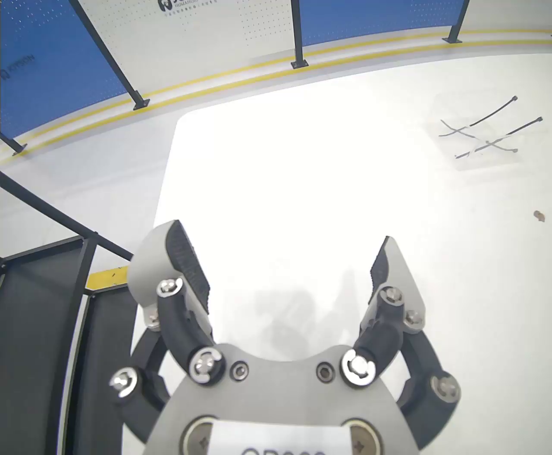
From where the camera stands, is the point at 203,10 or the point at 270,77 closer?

the point at 203,10

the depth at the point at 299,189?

0.23 metres

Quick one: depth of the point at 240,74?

1.73 metres

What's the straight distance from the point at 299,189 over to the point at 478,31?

2.97 metres

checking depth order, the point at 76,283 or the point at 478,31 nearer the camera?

the point at 76,283

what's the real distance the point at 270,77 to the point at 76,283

1.93 metres

